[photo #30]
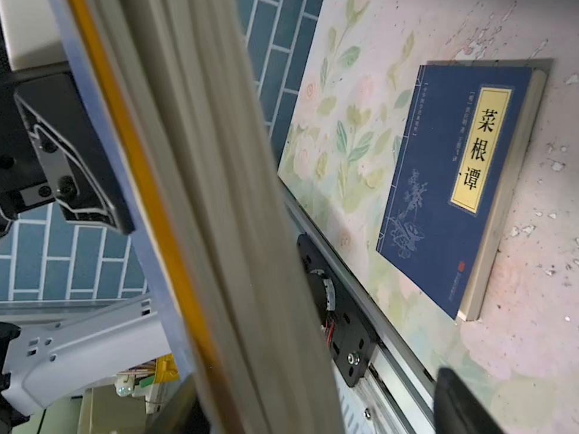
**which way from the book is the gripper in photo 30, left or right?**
left

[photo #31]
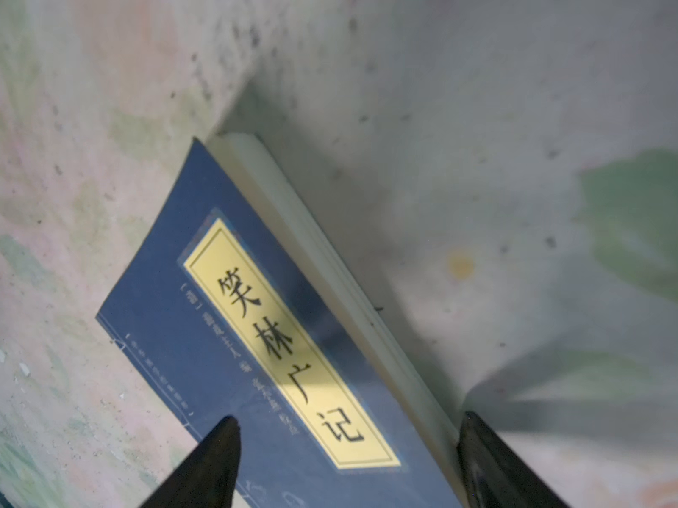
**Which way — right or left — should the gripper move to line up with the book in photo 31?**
left

